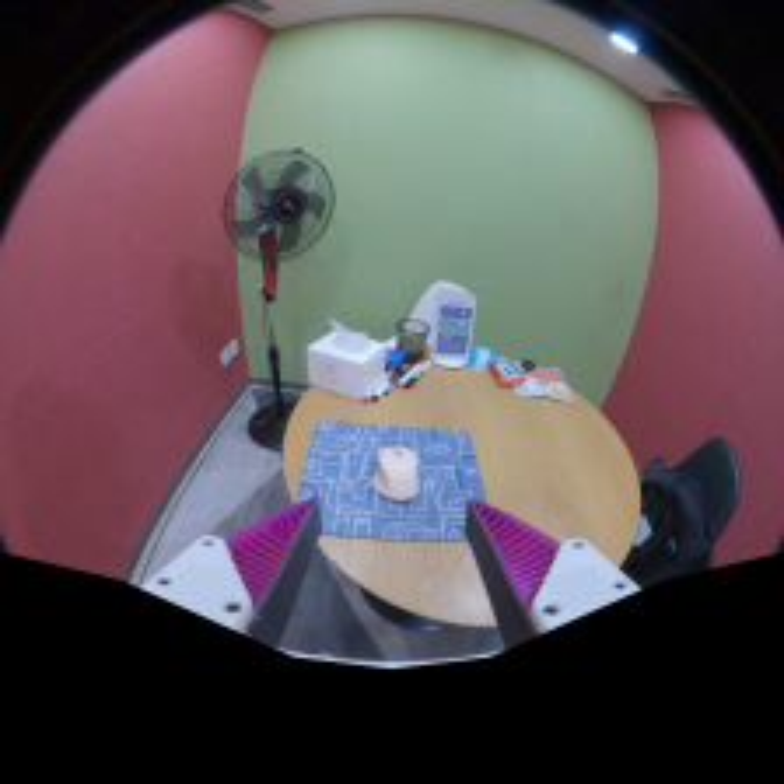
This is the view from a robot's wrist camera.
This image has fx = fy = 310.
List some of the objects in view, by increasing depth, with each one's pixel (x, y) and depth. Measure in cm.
- beige computer mouse: [397, 474], 45.1 cm
- blue mouse pad: [337, 470], 49.6 cm
- white tissue box: [330, 365], 66.1 cm
- marker pen: [386, 386], 70.8 cm
- orange snack packet: [509, 376], 78.0 cm
- black mesh pen holder: [414, 334], 79.8 cm
- black pedestal fan: [278, 204], 85.1 cm

